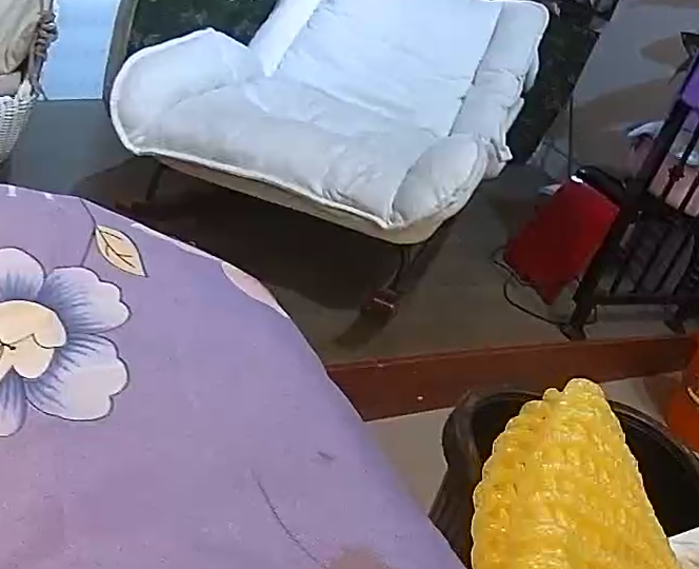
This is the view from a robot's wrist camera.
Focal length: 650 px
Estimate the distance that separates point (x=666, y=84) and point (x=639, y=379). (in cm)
136.0 cm

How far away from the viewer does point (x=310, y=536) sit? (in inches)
9.6 in

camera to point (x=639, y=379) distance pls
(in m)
1.737 m

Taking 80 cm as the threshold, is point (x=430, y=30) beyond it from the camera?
yes

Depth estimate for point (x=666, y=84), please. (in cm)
236.0 cm

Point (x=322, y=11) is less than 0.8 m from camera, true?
no

